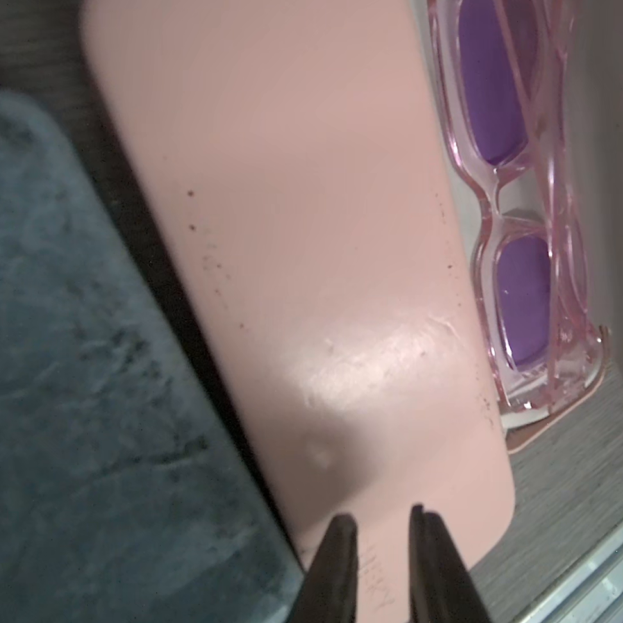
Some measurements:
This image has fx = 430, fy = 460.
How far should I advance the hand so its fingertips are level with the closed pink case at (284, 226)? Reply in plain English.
The approach depth from the fingertips to the closed pink case at (284, 226) is about 2.1 cm.

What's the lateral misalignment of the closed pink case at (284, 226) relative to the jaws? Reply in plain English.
The arm's lateral step to align the jaws with the closed pink case at (284, 226) is 1.9 cm left.

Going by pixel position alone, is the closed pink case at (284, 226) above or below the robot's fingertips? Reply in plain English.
The closed pink case at (284, 226) appears above the robot's fingertips in the picture.

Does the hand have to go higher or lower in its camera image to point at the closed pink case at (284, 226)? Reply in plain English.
In the gripper's camera frame, the direction toward the closed pink case at (284, 226) is up.

